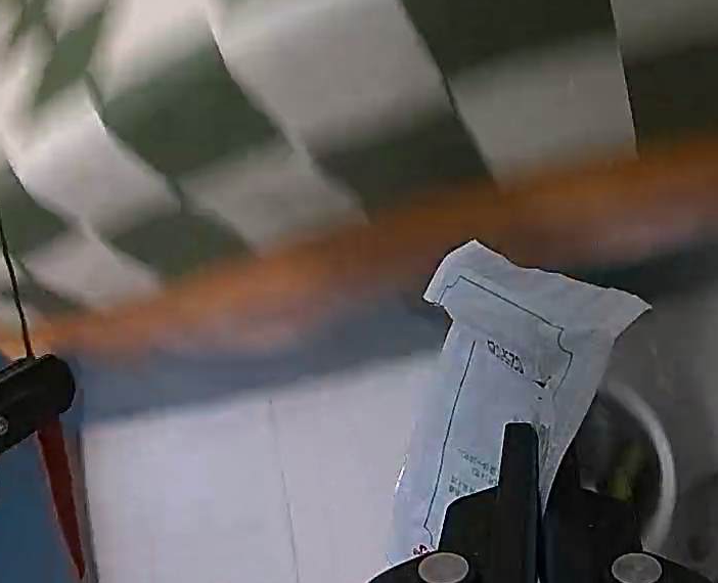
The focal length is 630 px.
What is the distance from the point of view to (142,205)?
330mm

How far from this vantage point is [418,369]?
98.6 centimetres

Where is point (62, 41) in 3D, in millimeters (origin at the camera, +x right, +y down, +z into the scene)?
(-173, -131, 305)

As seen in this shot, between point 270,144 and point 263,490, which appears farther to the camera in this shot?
point 263,490

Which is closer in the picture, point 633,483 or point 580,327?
point 580,327

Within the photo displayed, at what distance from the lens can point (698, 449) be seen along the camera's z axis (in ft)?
2.524

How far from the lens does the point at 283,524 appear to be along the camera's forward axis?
104.7 centimetres

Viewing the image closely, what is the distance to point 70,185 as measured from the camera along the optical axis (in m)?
0.309

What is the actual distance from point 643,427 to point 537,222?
36.0 cm

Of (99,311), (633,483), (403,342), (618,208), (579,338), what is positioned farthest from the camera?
(403,342)

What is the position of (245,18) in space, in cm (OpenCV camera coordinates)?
(-4.9, -10.3, 22.9)

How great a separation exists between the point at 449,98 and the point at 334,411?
0.831 metres

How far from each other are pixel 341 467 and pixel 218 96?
841 mm

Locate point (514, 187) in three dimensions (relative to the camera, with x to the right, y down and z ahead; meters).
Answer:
(0.082, -0.055, 0.327)

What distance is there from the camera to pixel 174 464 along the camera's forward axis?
1195 mm

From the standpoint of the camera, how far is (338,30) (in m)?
0.226

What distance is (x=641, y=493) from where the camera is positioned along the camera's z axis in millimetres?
669

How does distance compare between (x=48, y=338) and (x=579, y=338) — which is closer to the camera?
(x=579, y=338)

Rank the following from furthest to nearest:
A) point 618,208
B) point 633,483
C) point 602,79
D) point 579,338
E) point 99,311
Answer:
point 633,483 → point 99,311 → point 618,208 → point 602,79 → point 579,338

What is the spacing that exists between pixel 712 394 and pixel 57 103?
2.768 ft

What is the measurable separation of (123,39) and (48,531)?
1.231 meters

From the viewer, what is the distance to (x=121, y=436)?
4.224ft

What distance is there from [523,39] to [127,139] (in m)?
0.183
